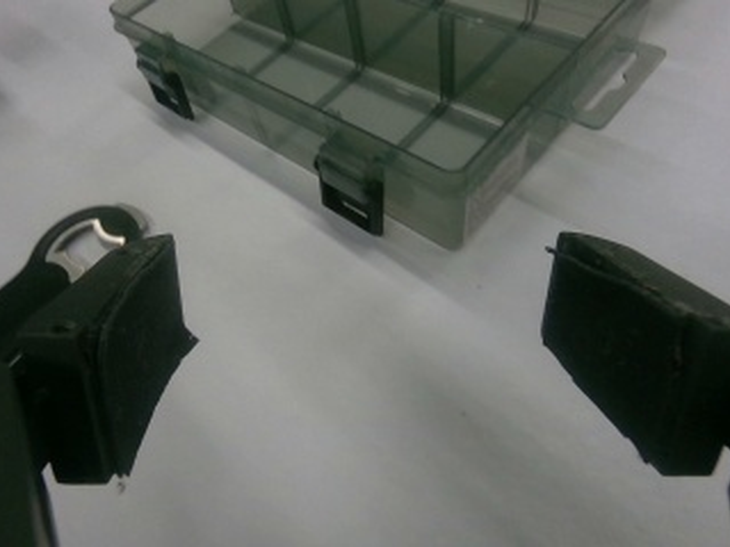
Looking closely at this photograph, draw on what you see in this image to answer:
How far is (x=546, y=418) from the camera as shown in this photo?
0.140 metres

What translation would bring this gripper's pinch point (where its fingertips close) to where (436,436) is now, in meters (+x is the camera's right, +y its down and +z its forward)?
(0.020, 0.037, 0.026)

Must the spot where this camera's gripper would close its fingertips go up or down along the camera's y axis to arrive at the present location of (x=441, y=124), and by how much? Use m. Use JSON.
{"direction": "up", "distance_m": 0.070}

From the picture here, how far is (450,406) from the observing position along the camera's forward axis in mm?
144

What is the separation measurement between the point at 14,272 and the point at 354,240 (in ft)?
0.483

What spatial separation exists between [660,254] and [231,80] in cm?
16.1

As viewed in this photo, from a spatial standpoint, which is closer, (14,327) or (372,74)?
(14,327)

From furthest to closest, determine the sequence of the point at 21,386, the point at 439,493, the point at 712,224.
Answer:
the point at 712,224, the point at 439,493, the point at 21,386

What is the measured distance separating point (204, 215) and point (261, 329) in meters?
0.062

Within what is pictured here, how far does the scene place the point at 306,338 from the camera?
0.533ft

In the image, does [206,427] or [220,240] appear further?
[220,240]

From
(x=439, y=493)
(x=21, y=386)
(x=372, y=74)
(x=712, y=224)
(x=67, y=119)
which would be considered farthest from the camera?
(x=67, y=119)

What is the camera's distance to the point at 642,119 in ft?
0.641

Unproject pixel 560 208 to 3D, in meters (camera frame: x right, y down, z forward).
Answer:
(0.068, -0.023, 0.179)

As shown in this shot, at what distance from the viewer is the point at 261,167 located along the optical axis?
0.685 ft

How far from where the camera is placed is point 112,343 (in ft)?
0.226

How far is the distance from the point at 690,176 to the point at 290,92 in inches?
6.51

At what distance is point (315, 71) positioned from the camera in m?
0.238

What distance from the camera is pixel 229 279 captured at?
180mm

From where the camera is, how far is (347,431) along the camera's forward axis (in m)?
0.143

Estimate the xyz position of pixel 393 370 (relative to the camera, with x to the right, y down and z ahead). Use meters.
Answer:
(0.008, 0.030, 0.153)

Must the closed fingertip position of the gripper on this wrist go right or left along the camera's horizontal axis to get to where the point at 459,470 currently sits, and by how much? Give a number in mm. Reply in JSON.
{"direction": "right", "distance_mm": 25}

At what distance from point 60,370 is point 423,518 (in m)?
0.098

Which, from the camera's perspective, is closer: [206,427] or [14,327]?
[206,427]

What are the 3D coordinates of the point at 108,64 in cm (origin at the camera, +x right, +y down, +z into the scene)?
(-14.9, -12.1, 27.5)

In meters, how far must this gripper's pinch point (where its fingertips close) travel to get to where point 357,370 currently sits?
0.047

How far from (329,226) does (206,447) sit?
88 mm
